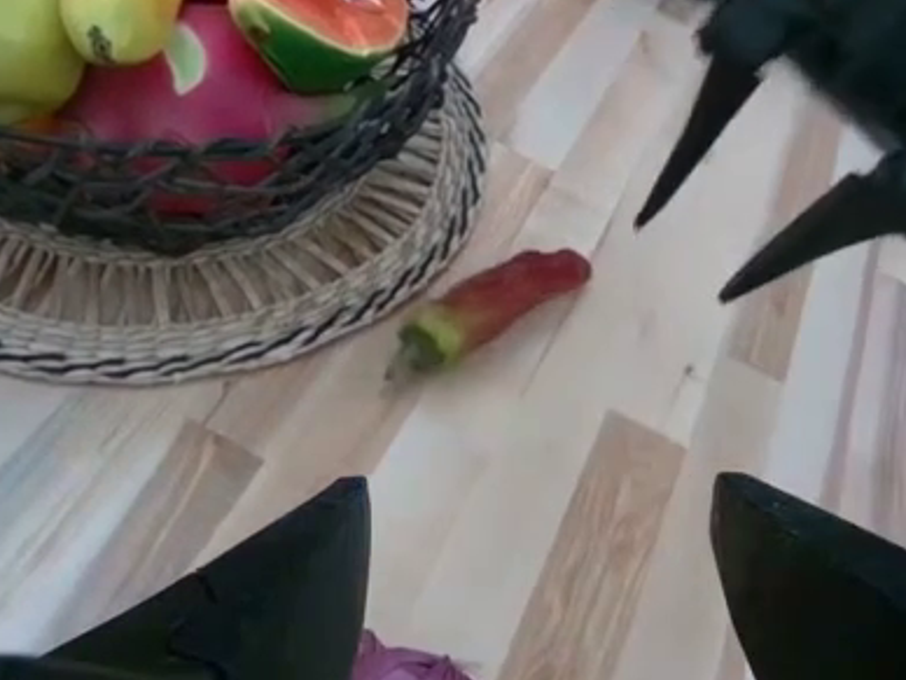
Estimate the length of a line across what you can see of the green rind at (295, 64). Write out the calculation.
Physical size ≈ 2.7 cm
Endpoints: (287, 88), (309, 29)
Apparent size = sqrt((309 - 287)^2 + (88 - 29)^2) = 63 px
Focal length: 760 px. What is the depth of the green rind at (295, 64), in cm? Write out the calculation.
Depth = focal length * physical size / apparent size = 760 * 2.7 / 63 = 32.6 cm
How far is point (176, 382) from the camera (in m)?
0.342
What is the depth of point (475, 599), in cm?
32.5
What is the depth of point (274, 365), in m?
0.360
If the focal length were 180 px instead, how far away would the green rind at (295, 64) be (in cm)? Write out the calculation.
Depth = focal length * physical size / apparent size = 180 * 2.7 / 63 = 7.7 cm
